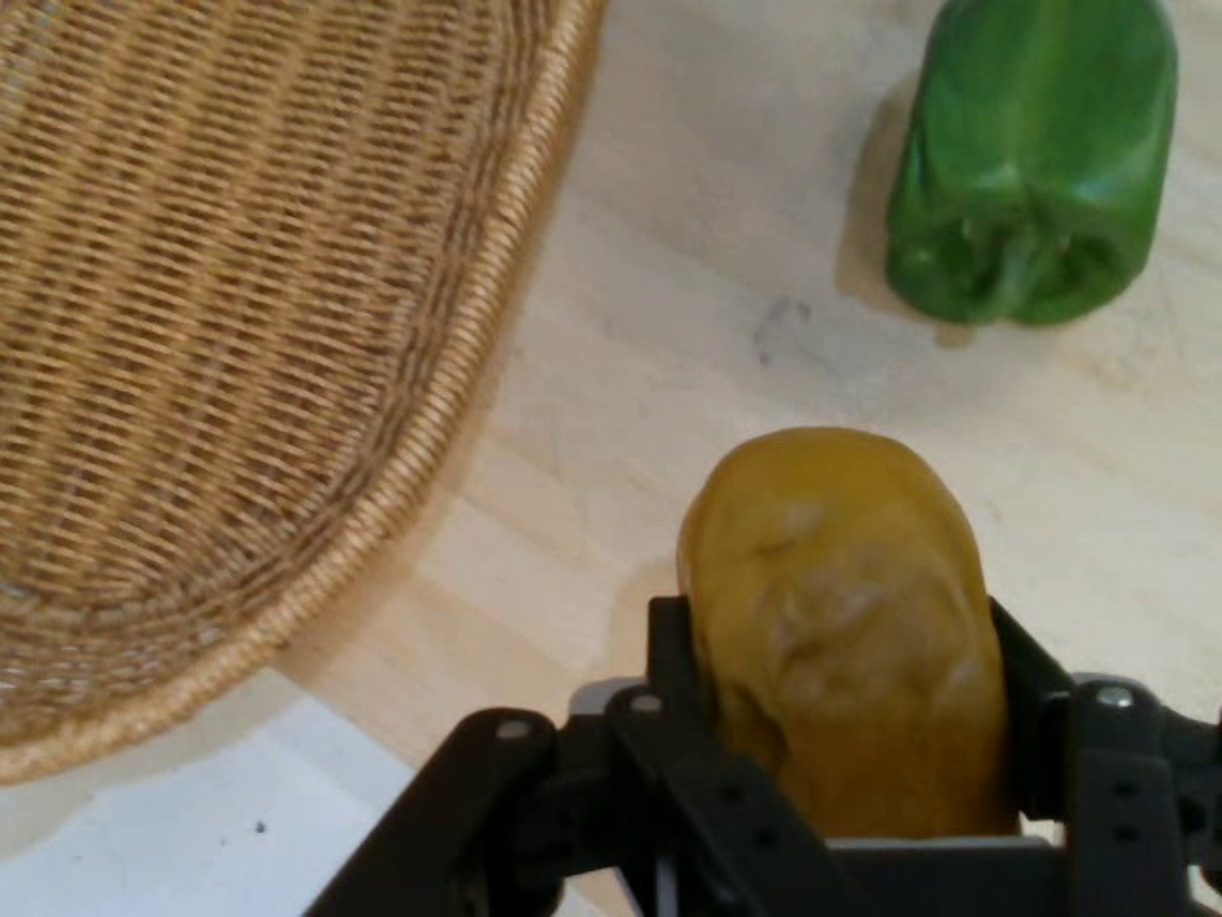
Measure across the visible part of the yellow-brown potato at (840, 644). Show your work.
Actual size ≈ 4.0 cm
Edge pixels: (705, 674), (989, 612)
Size in the image = √((989 - 705)² + (674 - 612)²) = 291 px
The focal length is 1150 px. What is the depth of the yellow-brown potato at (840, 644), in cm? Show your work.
Distance from the camera = focal length × actual size / size in the image = 1150 × 4.0 / 291 = 15.8 cm
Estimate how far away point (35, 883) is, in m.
0.33
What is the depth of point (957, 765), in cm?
14.8
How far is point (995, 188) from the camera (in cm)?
26.8
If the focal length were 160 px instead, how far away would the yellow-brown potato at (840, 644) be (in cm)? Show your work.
Distance from the camera = focal length × actual size / size in the image = 160 × 4.0 / 291 = 2.2 cm
